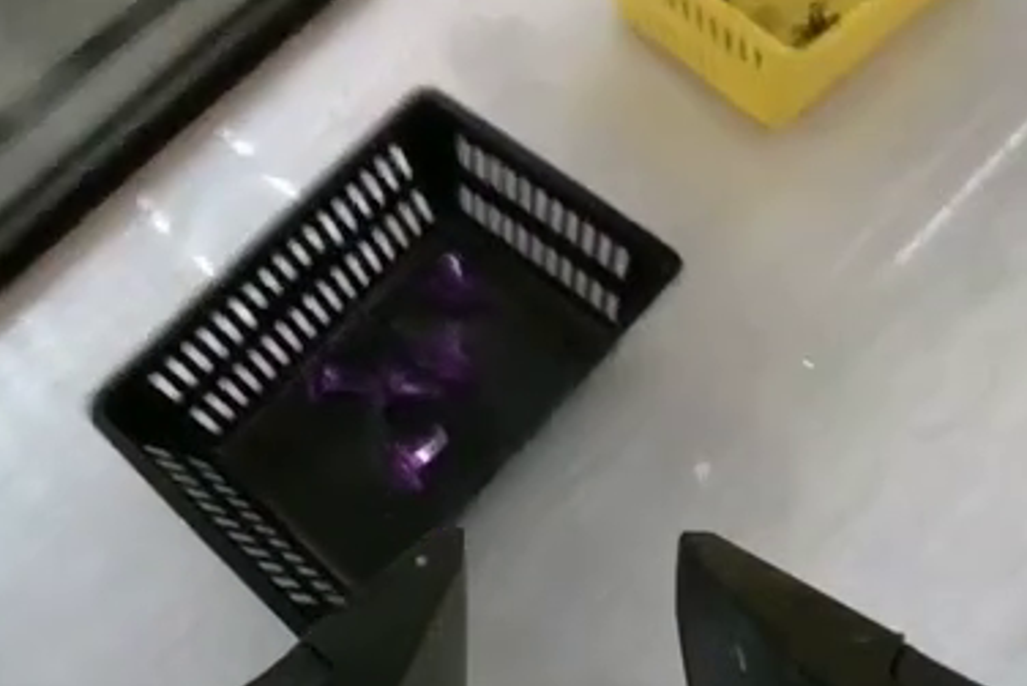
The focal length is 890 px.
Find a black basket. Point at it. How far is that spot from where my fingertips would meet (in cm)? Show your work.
Where the fingertips would meet: pixel (575, 571), depth ≈ 11.0 cm
Black basket: pixel (282, 463), depth ≈ 31.0 cm
Forward = object depth − fingertip depth = 31.0 − 11.0 = 20.0 cm
Right of the fingertips ≈ -8.4 cm
Down from the fingertips ≈ -0.3 cm
Straight-line distance = √(forward² + right² + down²) = √(20.0² + (-8.4)² + (-0.3)²) = 21.7 cm
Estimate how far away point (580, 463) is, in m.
0.302
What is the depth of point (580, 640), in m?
0.281
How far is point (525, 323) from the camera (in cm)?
31.7
